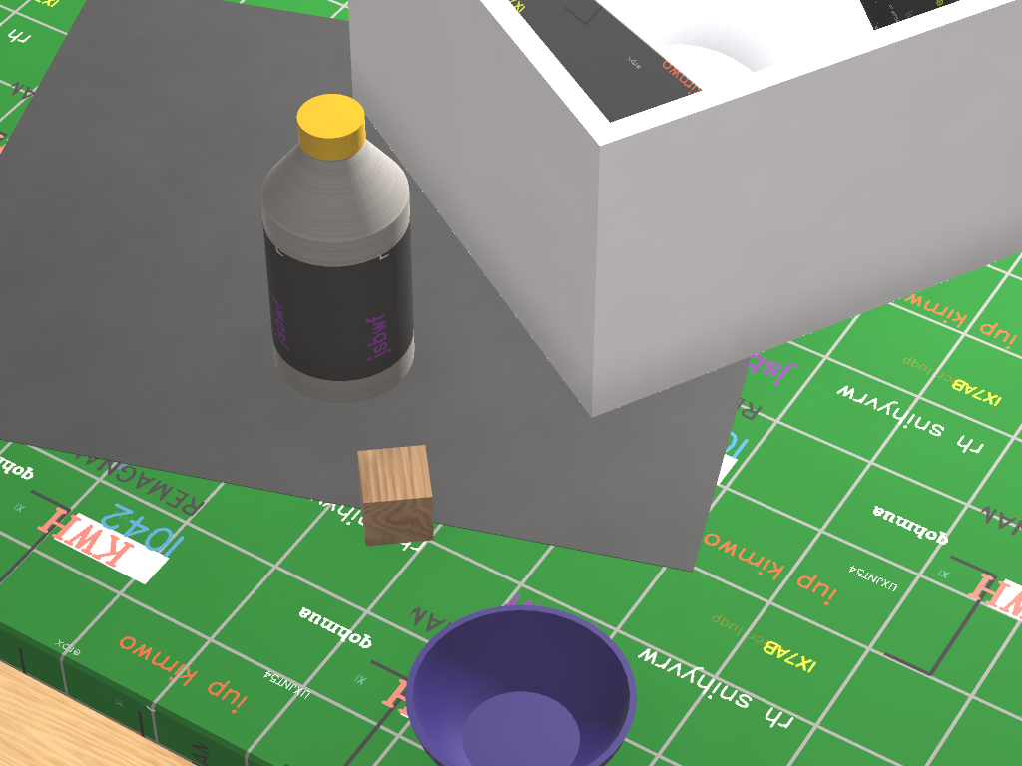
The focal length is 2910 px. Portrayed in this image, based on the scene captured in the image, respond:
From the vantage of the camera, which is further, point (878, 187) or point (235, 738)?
point (878, 187)

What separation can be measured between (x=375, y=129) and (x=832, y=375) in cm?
28.5

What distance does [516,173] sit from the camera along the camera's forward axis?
134.4 cm

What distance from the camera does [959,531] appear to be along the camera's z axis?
4.319 feet

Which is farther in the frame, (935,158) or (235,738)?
(935,158)

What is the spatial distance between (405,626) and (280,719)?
73mm

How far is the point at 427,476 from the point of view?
129.9cm

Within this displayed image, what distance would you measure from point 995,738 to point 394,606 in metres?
0.267

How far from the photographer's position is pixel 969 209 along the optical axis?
1.399 metres

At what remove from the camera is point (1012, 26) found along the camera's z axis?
1.322 metres

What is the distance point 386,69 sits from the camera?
4.788 ft

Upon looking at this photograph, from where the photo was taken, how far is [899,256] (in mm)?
1397

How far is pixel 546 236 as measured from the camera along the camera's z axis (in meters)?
1.337

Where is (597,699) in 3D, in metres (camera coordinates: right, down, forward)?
(0.037, 0.134, 1.233)

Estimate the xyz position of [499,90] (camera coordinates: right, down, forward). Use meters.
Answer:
(-0.005, -0.134, 1.327)

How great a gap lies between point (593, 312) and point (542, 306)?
0.062 metres
